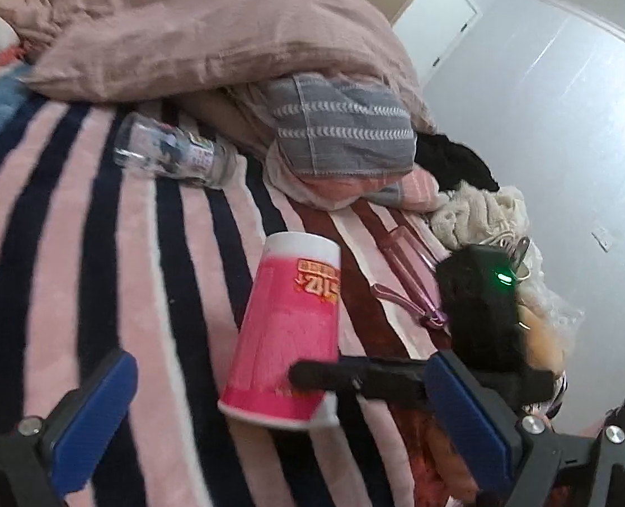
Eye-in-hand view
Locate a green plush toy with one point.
I can't tell, because I don't see any green plush toy.
Point to a heaped duvet.
(198, 19)
Report the depth value at the cup. Tell me briefly.
Maybe 20.7 centimetres.
Which sits closer to the camera, the spot at pixel (47, 99) or the spot at pixel (527, 259), in this frame? Answer in a sentence.
The spot at pixel (47, 99) sits closer.
